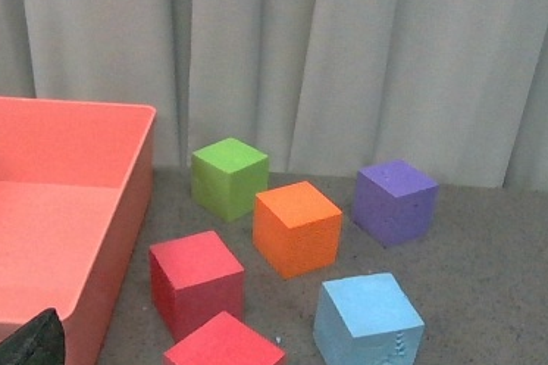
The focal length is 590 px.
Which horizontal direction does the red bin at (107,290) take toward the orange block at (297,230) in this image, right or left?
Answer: right
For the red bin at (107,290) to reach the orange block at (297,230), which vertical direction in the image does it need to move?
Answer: up
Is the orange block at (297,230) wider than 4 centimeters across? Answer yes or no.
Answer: yes
